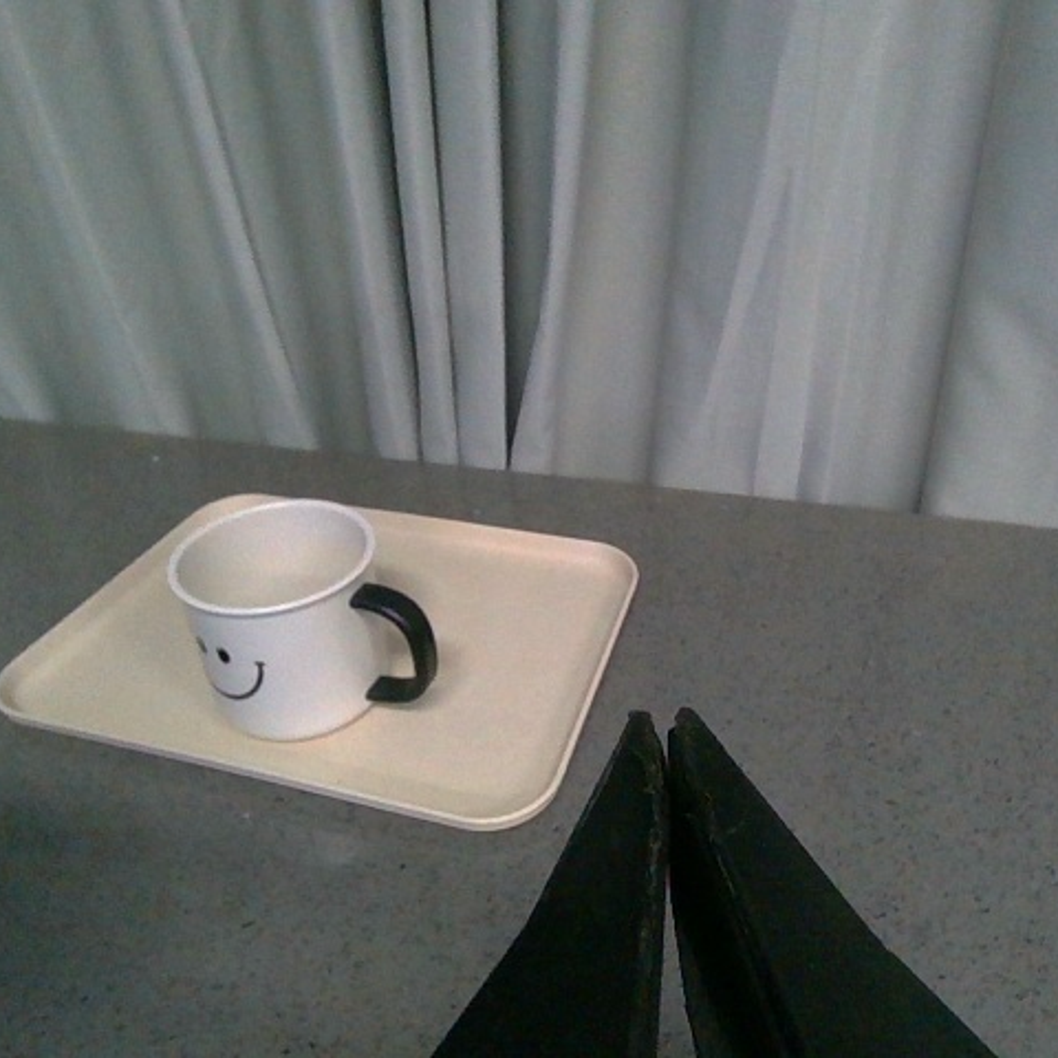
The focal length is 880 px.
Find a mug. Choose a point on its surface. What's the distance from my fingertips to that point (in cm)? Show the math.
Where the fingertips would meet: pixel (662, 736), depth ~ 10.0 cm
Mug: pixel (267, 682), depth ~ 39.7 cm
Ahead = object depth - fingertip depth = 39.7 - 10.0 = 29.7 cm
Right of the fingertips ~ -15.5 cm
Down from the fingertips ~ 4.2 cm
Total distance = sqrt(ahead**2 + right**2 + down**2) = sqrt(29.7**2 + (-15.5)**2 + 4.2**2) = 33.8 cm
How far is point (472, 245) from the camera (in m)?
0.570
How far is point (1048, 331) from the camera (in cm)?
50.1
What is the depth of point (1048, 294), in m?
0.490
